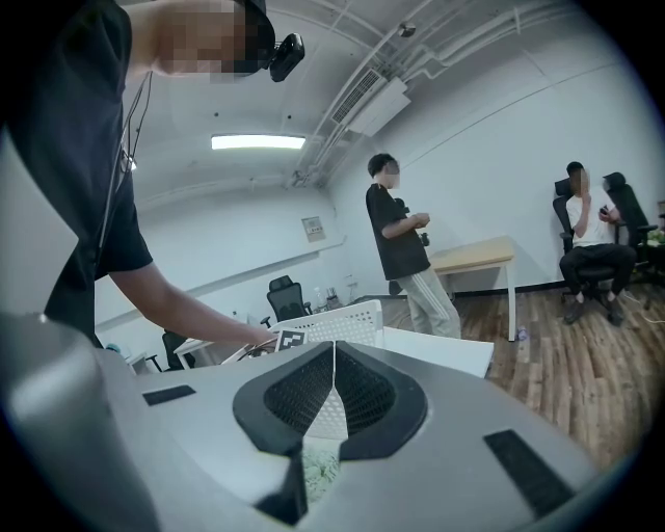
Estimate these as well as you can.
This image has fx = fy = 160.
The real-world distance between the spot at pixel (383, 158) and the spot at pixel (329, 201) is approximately 2.83m.
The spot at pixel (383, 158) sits 1.02m from the camera.
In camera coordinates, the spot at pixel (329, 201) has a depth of 3.69m.
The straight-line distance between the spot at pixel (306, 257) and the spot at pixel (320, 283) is 0.62m.
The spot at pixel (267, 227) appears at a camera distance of 2.87m.
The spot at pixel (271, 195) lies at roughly 2.98m from the camera.
